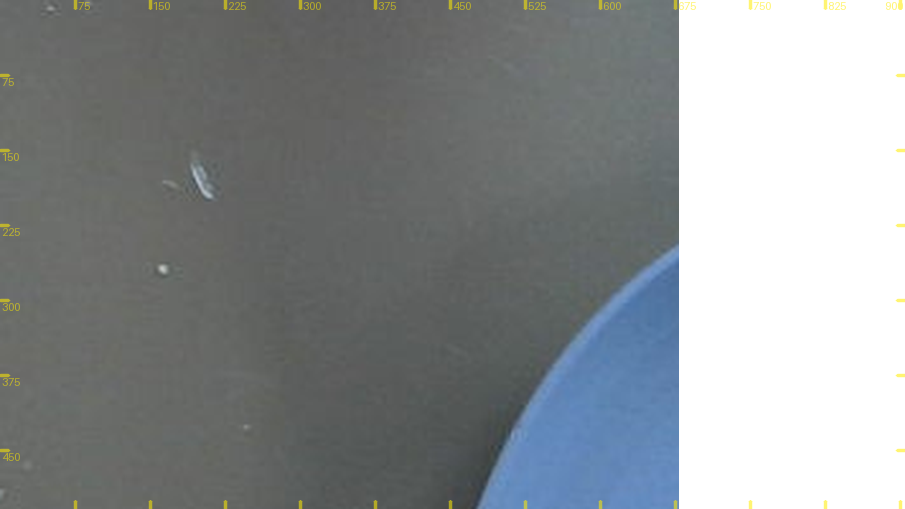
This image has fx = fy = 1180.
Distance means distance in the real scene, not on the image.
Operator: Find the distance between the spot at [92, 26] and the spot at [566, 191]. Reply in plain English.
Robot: Best guess: 0.112 metres.
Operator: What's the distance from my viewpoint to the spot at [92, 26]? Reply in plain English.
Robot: I'd say 0.256 metres.
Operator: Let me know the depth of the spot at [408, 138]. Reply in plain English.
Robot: It's roughly 0.264 metres from the lens.
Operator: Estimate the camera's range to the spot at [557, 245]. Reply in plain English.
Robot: 0.266 metres.
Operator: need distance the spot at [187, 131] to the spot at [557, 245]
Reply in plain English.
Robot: approx 0.086 metres
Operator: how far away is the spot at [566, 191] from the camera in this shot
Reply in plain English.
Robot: 0.269 metres from the camera.
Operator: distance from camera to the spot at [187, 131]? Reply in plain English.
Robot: Approximately 0.255 metres.
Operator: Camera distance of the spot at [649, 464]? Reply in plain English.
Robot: 0.249 metres, roughly.
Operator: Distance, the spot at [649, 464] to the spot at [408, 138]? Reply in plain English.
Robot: The distance is about 0.085 metres.
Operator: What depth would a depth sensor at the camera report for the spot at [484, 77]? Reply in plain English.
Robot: I'd estimate 0.271 metres.
